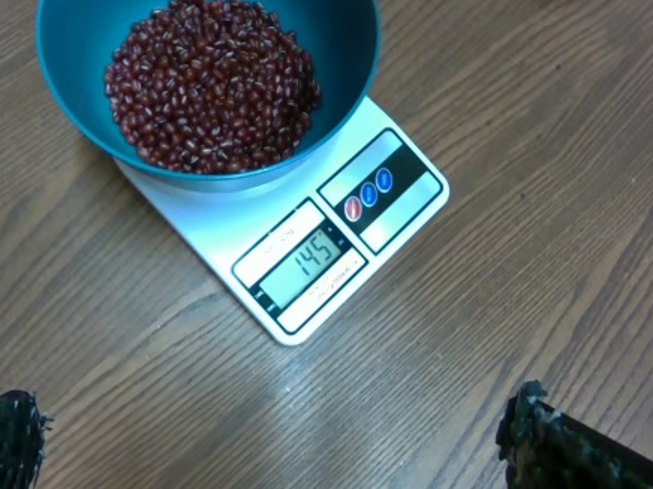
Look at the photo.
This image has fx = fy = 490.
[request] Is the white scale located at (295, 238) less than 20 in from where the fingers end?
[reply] yes
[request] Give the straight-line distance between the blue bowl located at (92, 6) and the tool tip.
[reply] About 25.9 cm.
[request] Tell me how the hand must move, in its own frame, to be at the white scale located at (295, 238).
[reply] Right by 1.0 cm, down by 5.3 cm, forward by 19.9 cm.
